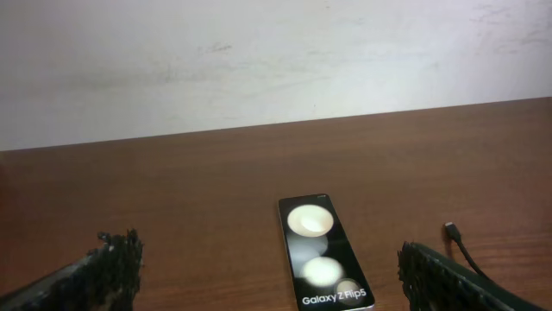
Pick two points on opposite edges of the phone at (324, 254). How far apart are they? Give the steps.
Physical size ≈ 7.0 cm
Edge pixels: (289, 261), (351, 249)
Size in pixels = √((351 − 289)² + (261 − 249)²) = 63 px
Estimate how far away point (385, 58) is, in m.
0.590
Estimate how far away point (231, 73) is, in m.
0.580
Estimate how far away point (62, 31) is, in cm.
51.6
